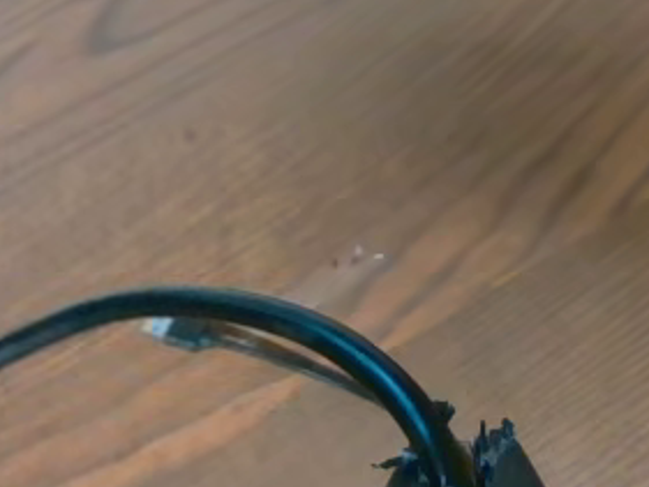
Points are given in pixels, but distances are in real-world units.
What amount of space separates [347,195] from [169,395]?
0.133 metres

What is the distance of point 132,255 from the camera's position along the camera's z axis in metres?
0.419

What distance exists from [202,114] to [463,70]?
0.485 ft

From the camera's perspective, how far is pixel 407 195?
37.4cm

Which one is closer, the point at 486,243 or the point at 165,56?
the point at 486,243

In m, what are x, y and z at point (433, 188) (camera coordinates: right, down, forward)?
(0.055, -0.028, 0.371)

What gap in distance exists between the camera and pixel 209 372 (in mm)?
381

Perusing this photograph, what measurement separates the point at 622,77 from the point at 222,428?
260 millimetres

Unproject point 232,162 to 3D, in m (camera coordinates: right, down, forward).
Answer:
(-0.048, -0.043, 0.416)

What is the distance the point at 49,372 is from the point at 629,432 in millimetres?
291

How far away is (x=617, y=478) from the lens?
0.301 meters

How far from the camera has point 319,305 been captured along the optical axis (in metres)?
0.373

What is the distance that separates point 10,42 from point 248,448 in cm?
30.5

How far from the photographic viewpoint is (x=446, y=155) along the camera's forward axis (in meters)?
0.373

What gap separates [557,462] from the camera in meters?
0.311

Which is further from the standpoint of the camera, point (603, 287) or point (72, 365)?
point (72, 365)

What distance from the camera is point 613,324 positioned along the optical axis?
32.0 cm

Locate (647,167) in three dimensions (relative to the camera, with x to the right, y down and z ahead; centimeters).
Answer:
(15.2, -3.6, 33.5)

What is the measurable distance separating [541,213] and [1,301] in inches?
11.62

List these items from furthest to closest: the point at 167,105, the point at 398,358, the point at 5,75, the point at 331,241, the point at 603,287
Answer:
1. the point at 5,75
2. the point at 167,105
3. the point at 331,241
4. the point at 398,358
5. the point at 603,287

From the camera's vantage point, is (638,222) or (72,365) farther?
(72,365)

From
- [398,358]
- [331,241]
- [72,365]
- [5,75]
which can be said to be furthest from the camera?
[5,75]

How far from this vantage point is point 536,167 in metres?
0.355
